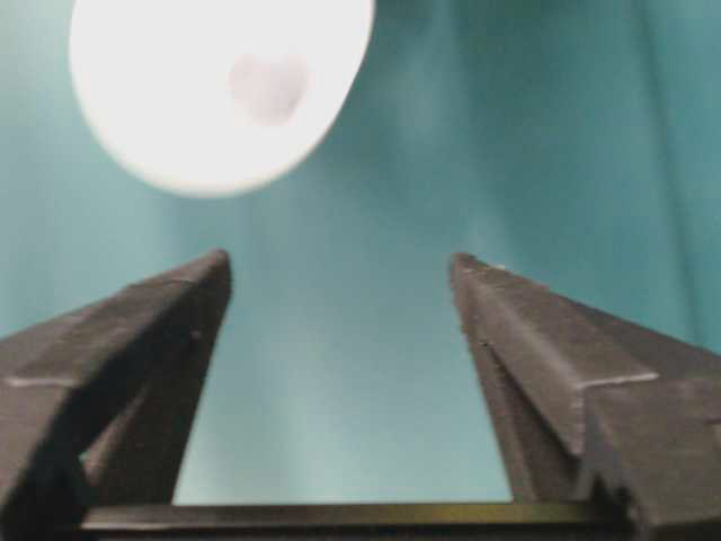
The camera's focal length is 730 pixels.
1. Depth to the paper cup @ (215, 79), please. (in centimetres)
Roughly 27.3 centimetres from the viewpoint.
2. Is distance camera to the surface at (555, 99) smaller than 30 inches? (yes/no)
yes
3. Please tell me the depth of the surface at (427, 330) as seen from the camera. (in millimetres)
It's 278 millimetres away.
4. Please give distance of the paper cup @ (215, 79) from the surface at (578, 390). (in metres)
That's roughly 0.221 metres.
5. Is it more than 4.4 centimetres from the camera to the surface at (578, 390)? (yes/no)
yes
